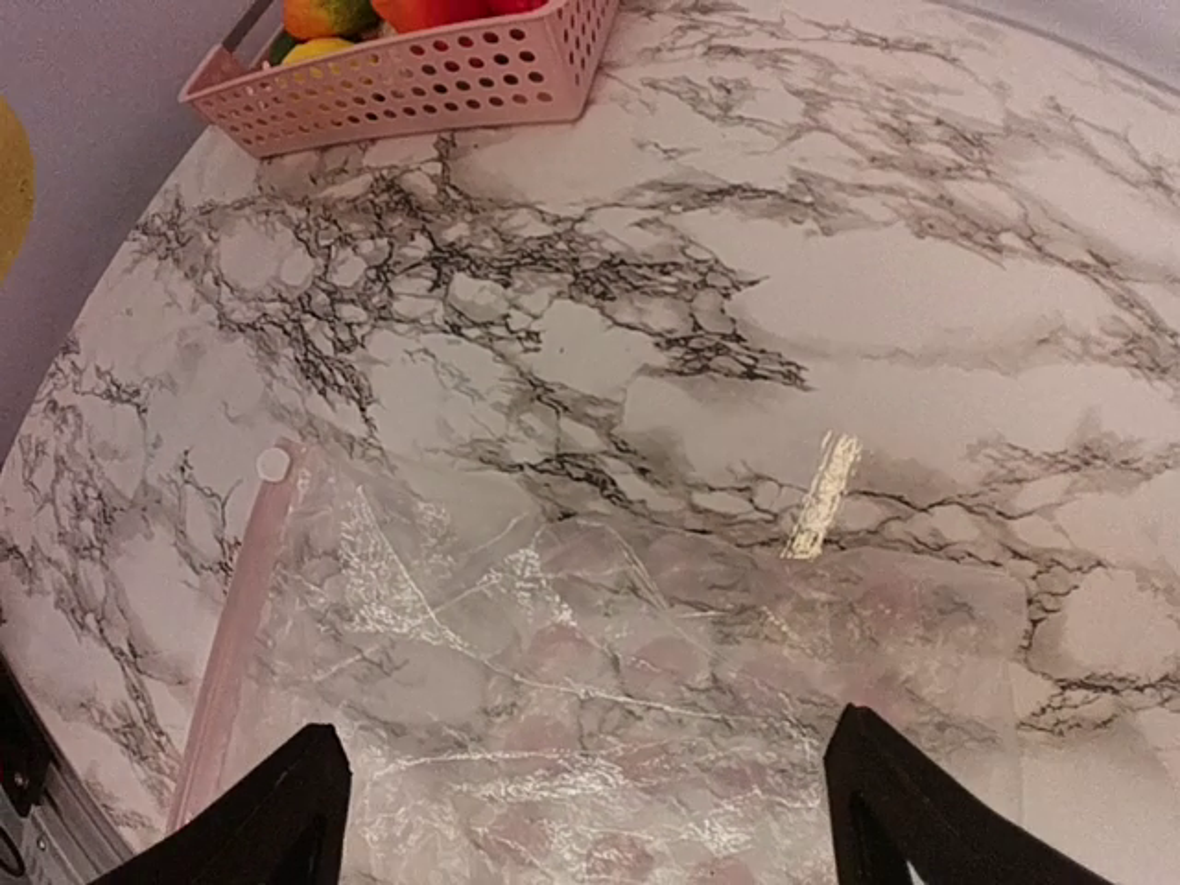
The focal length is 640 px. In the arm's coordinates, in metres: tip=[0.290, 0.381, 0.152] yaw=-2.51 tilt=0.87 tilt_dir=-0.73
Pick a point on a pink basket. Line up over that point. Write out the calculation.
Pink basket: at (509, 69)
Spot straight below the gripper: (672, 710)
Error right in the picture ≈ -0.059 m
Error up in the picture ≈ 0.307 m
Picture right, in the arm's axes = (cos(yaw), sin(yaw)) = (cos(-2.51), sin(-2.51)) = (-0.807, -0.590)
Picture up, in the arm's axes = (-sin(yaw), cos(yaw)) = (0.590, -0.807)
Move = error right · picture right + error up · picture up = -0.059 · (-0.807, -0.590) + 0.307 · (0.590, -0.807) = (0.229, -0.213) m
Target = tip + move = (0.290, 0.381) + (0.229, -0.213) = (0.519, 0.168) m
Distance to move = √(0.229² + (-0.213)²) = 0.313 m
Already lined up (within 0.02 m)? 0.313 ≥ 0.02, so no
